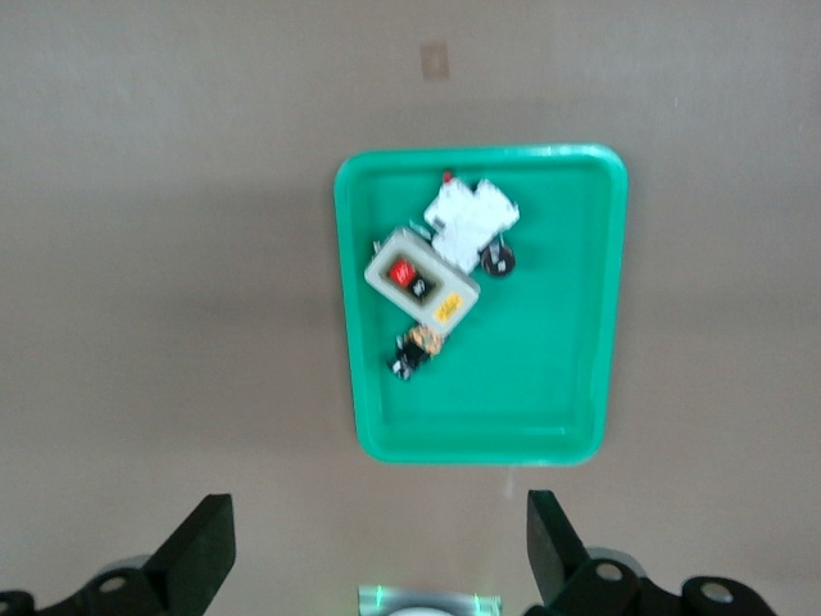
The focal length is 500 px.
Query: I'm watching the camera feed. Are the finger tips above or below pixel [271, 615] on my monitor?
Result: above
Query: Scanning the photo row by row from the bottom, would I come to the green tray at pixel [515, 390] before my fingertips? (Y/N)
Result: N
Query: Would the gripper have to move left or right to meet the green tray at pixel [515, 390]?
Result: right
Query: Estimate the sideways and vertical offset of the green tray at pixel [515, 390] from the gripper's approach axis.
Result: right: 119mm / down: 55mm
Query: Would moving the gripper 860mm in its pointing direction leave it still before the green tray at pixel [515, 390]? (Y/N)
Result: N
